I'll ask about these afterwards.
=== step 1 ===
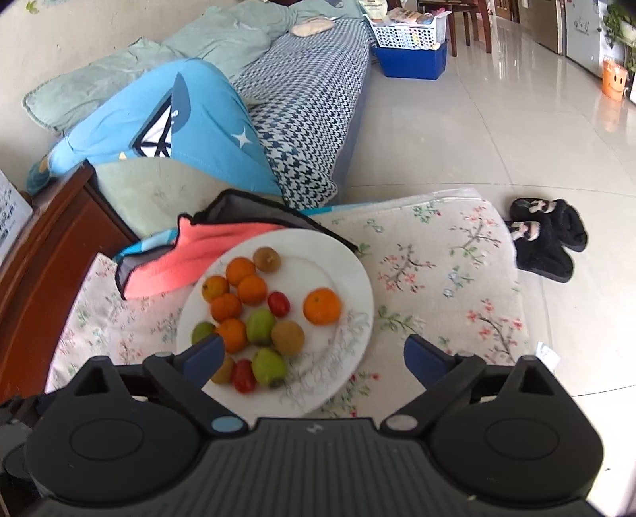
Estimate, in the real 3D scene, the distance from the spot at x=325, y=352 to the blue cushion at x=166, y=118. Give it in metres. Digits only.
0.317
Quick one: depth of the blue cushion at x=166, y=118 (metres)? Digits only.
0.292
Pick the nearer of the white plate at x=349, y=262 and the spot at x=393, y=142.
white plate at x=349, y=262
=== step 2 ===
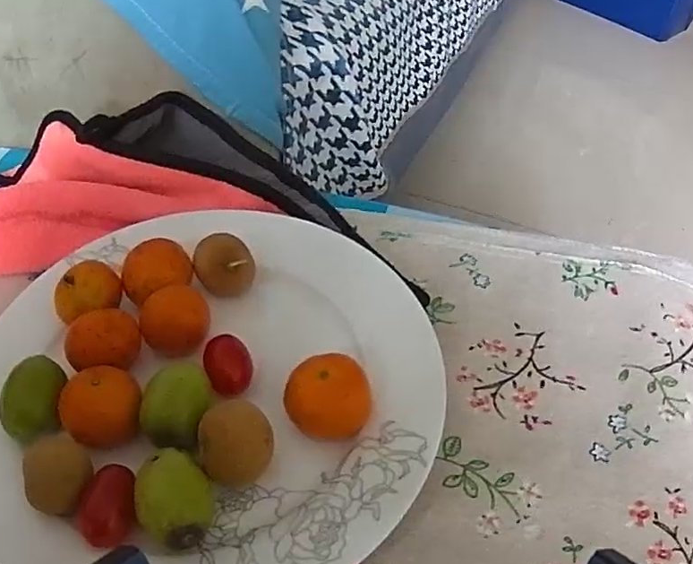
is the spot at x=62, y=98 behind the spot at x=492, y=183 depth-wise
No.
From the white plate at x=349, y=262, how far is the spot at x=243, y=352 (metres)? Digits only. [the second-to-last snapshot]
0.129
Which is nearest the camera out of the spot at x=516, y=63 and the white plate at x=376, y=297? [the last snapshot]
white plate at x=376, y=297
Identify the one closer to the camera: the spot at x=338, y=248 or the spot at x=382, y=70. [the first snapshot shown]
spot at x=338, y=248
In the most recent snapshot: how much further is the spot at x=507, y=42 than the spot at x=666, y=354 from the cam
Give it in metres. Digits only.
1.074
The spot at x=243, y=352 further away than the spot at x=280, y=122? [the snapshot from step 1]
No.
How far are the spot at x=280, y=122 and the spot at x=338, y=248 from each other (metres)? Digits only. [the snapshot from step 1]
0.307
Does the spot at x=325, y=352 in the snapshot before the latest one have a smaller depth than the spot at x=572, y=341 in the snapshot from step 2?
Yes.
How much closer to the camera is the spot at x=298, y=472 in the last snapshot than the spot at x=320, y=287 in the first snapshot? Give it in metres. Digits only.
0.041
